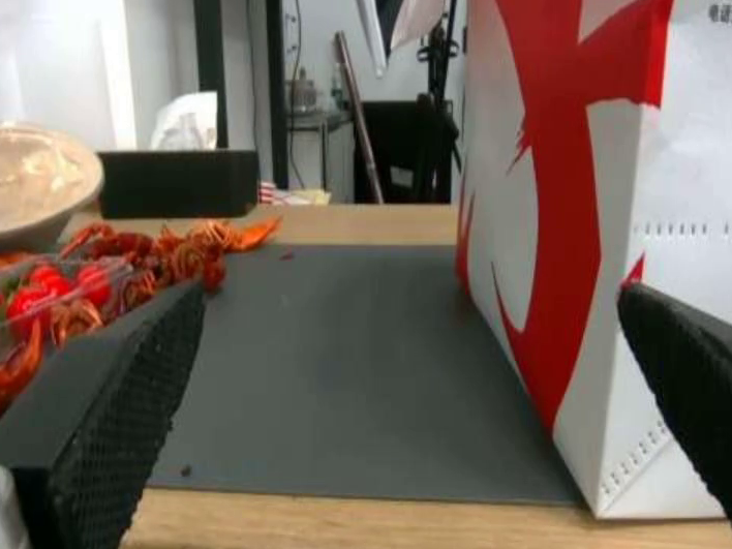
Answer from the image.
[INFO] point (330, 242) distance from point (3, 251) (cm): 34.1
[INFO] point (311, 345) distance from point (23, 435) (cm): 30.1
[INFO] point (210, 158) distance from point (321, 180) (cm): 117.5
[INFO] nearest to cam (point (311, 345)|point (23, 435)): point (23, 435)
